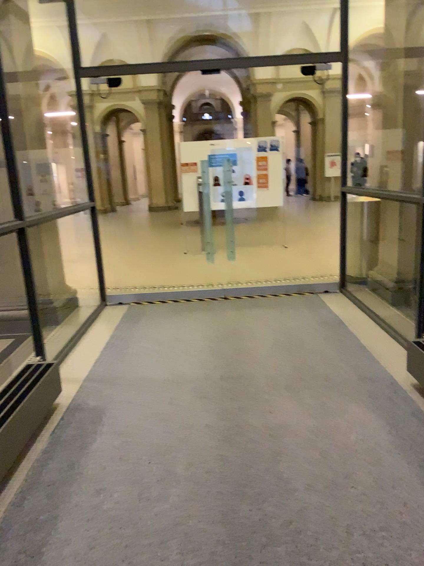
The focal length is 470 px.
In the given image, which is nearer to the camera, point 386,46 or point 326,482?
point 326,482

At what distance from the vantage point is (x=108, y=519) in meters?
1.95

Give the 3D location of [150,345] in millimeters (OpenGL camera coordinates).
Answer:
(-511, -571, -3930)

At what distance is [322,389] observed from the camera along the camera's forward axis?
9.80 feet

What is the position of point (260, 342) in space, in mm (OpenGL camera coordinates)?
(406, -540, -3838)

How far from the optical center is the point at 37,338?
3695mm

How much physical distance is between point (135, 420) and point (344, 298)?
2770 mm

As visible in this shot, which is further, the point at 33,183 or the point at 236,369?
the point at 33,183

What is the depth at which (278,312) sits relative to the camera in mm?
4562

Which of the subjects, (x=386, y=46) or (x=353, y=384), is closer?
(x=353, y=384)

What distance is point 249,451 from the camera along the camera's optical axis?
7.77 ft

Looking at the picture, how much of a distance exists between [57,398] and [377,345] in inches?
94.1

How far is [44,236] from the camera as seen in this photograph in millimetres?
4797

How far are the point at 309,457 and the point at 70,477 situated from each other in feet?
3.78

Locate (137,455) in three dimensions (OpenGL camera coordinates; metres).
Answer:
(-0.38, -0.91, -2.38)

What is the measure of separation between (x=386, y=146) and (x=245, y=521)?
387 cm

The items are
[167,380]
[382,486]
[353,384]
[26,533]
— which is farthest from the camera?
[167,380]

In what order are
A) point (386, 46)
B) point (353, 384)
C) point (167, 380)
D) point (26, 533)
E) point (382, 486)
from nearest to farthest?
1. point (26, 533)
2. point (382, 486)
3. point (353, 384)
4. point (167, 380)
5. point (386, 46)

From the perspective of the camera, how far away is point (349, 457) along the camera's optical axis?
2268 millimetres

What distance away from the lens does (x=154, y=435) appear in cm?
256

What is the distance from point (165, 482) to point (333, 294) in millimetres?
3184

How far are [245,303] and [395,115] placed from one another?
7.66ft

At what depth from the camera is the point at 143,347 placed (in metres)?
3.89
